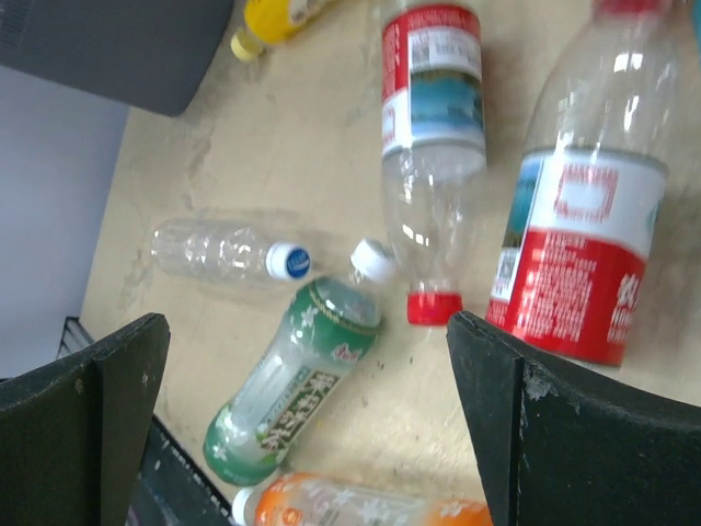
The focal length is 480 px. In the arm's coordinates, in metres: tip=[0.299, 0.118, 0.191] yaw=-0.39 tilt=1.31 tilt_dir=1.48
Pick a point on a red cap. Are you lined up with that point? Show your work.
Red cap: at (431, 306)
Going straight down, the gripper lands at: (537, 356)
Offset right in the image ≈ -0.038 m
Offset up in the image ≈ 0.029 m
Image right, in the arm's axes = (cos(yaw), sin(yaw)) = (cos(-0.39), sin(-0.39)) = (0.925, -0.380)
Image up, in the arm's axes = (-sin(yaw), cos(yaw)) = (0.380, 0.925)
Move = offset right * image right + offset up * image up = -0.038 * (0.925, -0.380) + 0.029 * (0.380, 0.925) = (-0.024, 0.041) m
Goal = tip + move = (0.299, 0.118) + (-0.024, 0.041) = (0.275, 0.159) m
Length of the move = sqrt((-0.024)^2 + 0.041^2) = 0.048 m
Lined up (within 0.02 m)? 0.048 >= 0.02, so no
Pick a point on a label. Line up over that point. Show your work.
Label: at (588, 196)
Going straight down, the gripper lands at: (537, 356)
Offset right in the image ≈ 0.055 m
Offset up in the image ≈ 0.059 m
Image right, in the arm's axes = (cos(yaw), sin(yaw)) = (cos(-0.39), sin(-0.39)) = (0.925, -0.380)
Image up, in the arm's axes = (-sin(yaw), cos(yaw)) = (0.380, 0.925)
Move = offset right * image right + offset up * image up = 0.055 * (0.925, -0.380) + 0.059 * (0.380, 0.925) = (0.073, 0.034) m
Goal = tip + move = (0.299, 0.118) + (0.073, 0.034) = (0.372, 0.152) m
Length of the move = sqrt(0.073^2 + 0.034^2) = 0.081 m
Already lined up (within 0.02 m)? 0.081 >= 0.02, so no
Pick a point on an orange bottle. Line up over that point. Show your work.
Orange bottle: at (305, 499)
Going straight down, the gripper lands at: (537, 356)
Offset right in the image ≈ -0.139 m
Offset up in the image ≈ -0.084 m
Image right, in the arm's axes = (cos(yaw), sin(yaw)) = (cos(-0.39), sin(-0.39)) = (0.925, -0.380)
Image up, in the arm's axes = (-sin(yaw), cos(yaw)) = (0.380, 0.925)
Move = offset right * image right + offset up * image up = -0.139 * (0.925, -0.380) + (-0.084) * (0.380, 0.925) = (-0.160, -0.025) m
Goal = tip + move = (0.299, 0.118) + (-0.160, -0.025) = (0.139, 0.093) m
Length of the move = sqrt((-0.160)^2 + (-0.025)^2) = 0.162 m
Already lined up (within 0.02 m)? 0.162 >= 0.02, so no
